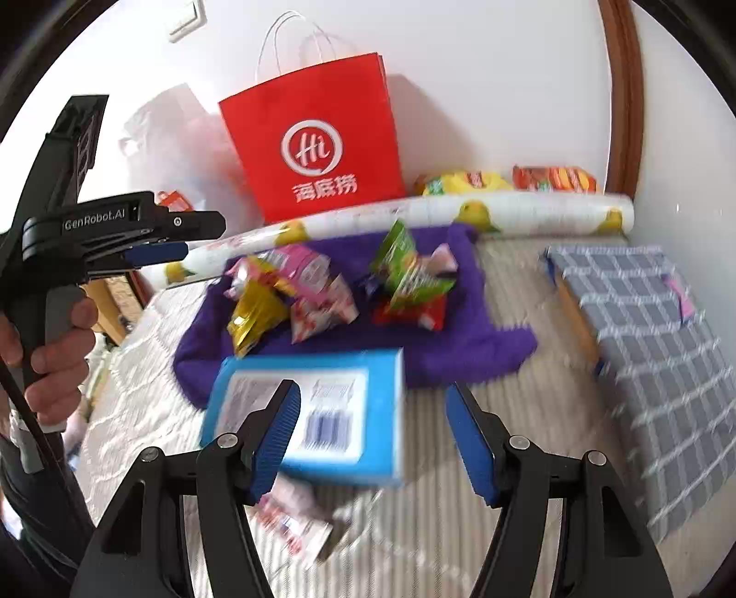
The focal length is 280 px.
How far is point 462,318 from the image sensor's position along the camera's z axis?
10.37 inches

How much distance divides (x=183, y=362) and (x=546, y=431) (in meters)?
0.364

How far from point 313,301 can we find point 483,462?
256 mm

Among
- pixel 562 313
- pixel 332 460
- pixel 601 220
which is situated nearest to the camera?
pixel 332 460

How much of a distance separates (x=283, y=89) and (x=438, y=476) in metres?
0.453

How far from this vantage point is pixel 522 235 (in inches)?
14.18

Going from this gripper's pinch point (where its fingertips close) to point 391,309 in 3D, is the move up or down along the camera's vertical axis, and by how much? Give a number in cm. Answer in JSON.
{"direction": "up", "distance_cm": 4.0}

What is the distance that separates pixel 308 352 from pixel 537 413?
9.08 inches

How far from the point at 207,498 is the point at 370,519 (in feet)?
0.557

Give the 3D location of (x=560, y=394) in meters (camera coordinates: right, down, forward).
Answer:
(0.167, 0.073, 0.208)

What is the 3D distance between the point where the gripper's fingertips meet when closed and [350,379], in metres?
0.066

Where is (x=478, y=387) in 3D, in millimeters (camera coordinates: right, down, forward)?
(92, 65, 232)

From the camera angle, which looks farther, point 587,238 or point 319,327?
point 587,238

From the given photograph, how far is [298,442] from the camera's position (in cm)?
16.6

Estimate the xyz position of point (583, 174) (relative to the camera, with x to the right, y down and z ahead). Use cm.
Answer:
(38.5, -25.6, 36.9)

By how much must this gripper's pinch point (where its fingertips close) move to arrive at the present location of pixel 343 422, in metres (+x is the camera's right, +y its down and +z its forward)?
(-0.021, 0.034, 0.042)

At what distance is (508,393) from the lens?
0.222 meters

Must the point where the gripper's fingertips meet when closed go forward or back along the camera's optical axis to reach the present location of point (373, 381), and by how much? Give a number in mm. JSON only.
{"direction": "forward", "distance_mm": 59}

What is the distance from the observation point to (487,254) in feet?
1.172

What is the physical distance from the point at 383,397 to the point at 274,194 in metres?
0.353

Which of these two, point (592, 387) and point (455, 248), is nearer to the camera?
point (592, 387)

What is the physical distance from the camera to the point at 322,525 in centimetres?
16.0

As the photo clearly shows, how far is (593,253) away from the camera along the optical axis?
0.271 meters

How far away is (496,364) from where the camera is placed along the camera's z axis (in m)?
0.209

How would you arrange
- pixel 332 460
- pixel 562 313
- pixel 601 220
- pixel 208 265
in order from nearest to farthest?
pixel 332 460, pixel 562 313, pixel 601 220, pixel 208 265

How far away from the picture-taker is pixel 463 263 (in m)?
0.302

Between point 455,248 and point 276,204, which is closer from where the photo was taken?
point 455,248
